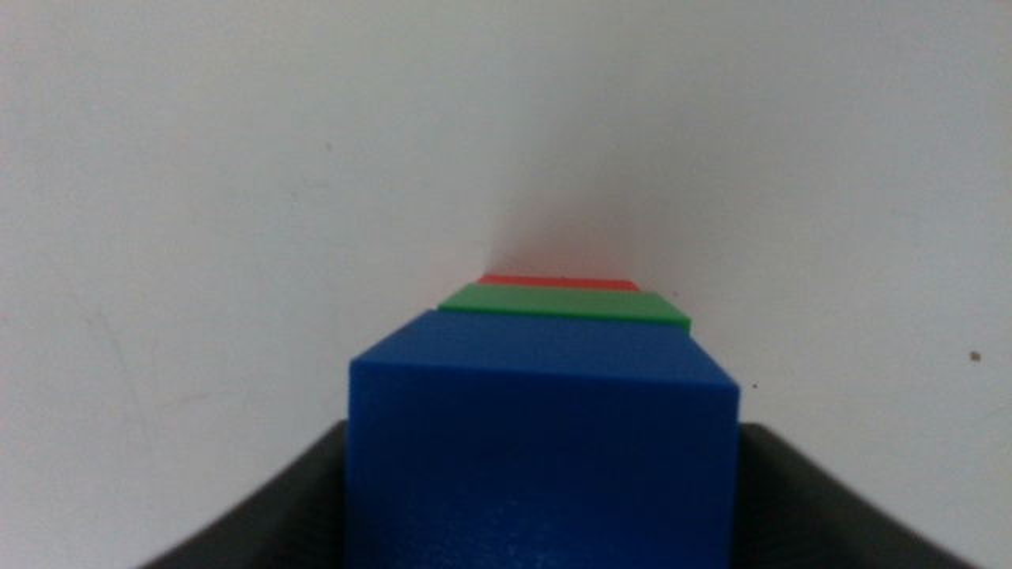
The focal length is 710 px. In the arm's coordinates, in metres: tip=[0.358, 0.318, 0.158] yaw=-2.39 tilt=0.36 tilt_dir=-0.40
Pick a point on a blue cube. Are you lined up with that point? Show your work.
Blue cube: pixel (546, 460)
Spot straight below the gripper: (546, 473)
Offset right in the picture ≈ 0.003 m
Offset up in the picture ≈ 0.009 m
Picture right, in the arm's axes = (cos(yaw), sin(yaw)) = (cos(-2.39), sin(-2.39)) = (-0.731, -0.683)
Picture up, in the arm's axes = (-sin(yaw), cos(yaw)) = (0.683, -0.731)
Move = offset right * picture right + offset up * picture up = 0.003 * (-0.731, -0.683) + 0.009 * (0.683, -0.731) = (0.004, -0.009) m
Target = tip + move = (0.358, 0.318) + (0.004, -0.009) = (0.362, 0.309) m
Length of the move = sqrt(0.004^2 + (-0.009)^2) = 0.010 m
Lined up (within 0.02 m)? 0.010 < 0.02, so yes
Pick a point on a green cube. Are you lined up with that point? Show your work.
Green cube: pixel (565, 305)
Spot straight below the gripper: (546, 473)
Offset right in the picture ≈ 0.000 m
Offset up in the picture ≈ 0.025 m
Picture right, in the arm's axes = (cos(yaw), sin(yaw)) = (cos(-2.39), sin(-2.39)) = (-0.731, -0.683)
Picture up, in the arm's axes = (-sin(yaw), cos(yaw)) = (0.683, -0.731)
Move = offset right * picture right + offset up * picture up = 0.000 * (-0.731, -0.683) + 0.025 * (0.683, -0.731) = (0.017, -0.018) m
Target = tip + move = (0.358, 0.318) + (0.017, -0.018) = (0.375, 0.300) m
Length of the move = sqrt(0.017^2 + (-0.018)^2) = 0.025 m
Lined up (within 0.02 m)? 0.025 >= 0.02, so no
